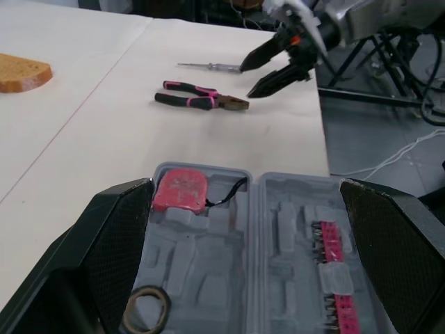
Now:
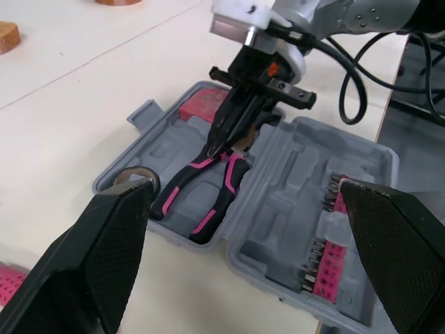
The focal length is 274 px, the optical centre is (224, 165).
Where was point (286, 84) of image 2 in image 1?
moved
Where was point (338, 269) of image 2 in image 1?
[354, 319]
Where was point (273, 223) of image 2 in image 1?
[285, 293]
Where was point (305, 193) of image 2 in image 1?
[298, 250]
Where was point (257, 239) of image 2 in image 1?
[277, 314]
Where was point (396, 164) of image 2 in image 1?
hidden
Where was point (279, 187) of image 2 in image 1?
[275, 254]
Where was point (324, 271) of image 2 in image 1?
[344, 326]
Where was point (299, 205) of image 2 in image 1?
[298, 265]
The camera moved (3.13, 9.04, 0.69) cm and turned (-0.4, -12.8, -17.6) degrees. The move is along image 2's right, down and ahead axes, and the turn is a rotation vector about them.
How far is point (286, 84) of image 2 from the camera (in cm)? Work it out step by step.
Same point in image 1: it moved, so can't triangulate
Depth ≈ 22.5 cm
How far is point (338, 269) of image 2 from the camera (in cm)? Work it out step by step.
Same point in image 1: (354, 319)
Lens distortion: small
Corrected for the turn = (354, 319) rotated by (0.4, 12.8, 17.6) degrees = (374, 381)
Shift in y = 381 − 269 = 112 px
Pixels from centre = 381 − 165 = 216 px
Depth = (focal length × move down − pixels from centre × move ahead) ÷ shift = (274 × 9.04 − 216 × 0.69) ÷ 112 = (2476.96 − 149.04) ÷ 112 = 2327.92 ÷ 112 = 20.8 cm
